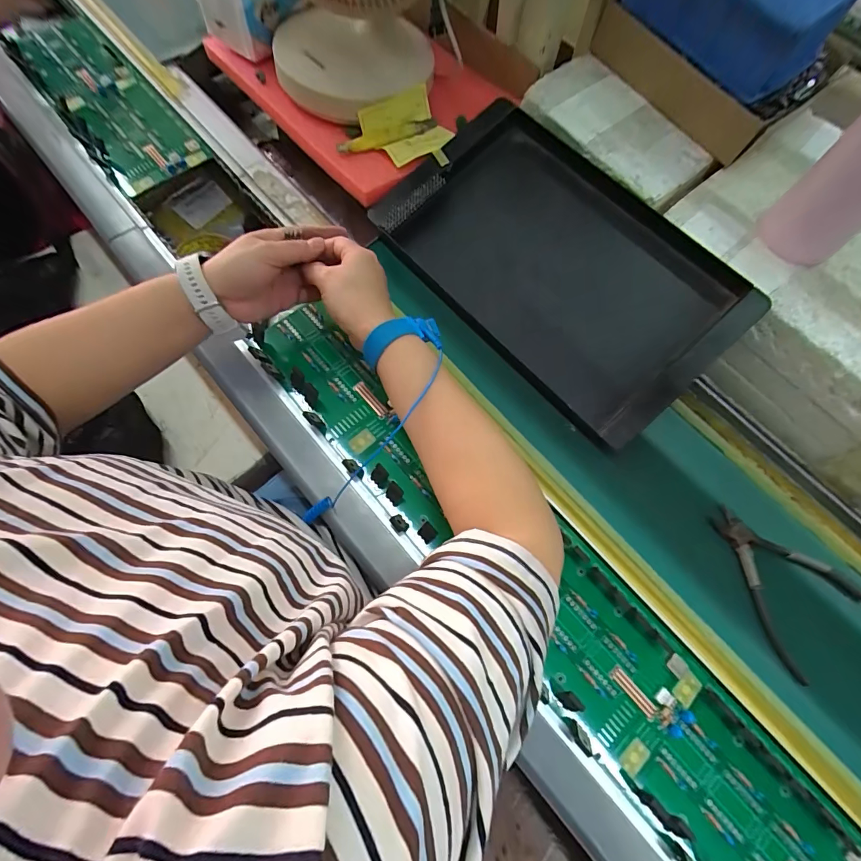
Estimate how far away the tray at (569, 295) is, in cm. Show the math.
Endpoints: (444, 148), (690, 381)
Actual size: about 37.9 cm
Size in pixels = sqrt((690 - 444)^2 + (381 - 148)^2) = 339 px
Focal length: about 420 px
Distance = focal length * actual size / size in pixels = 420 * 37.9 / 339 = 47.0 cm
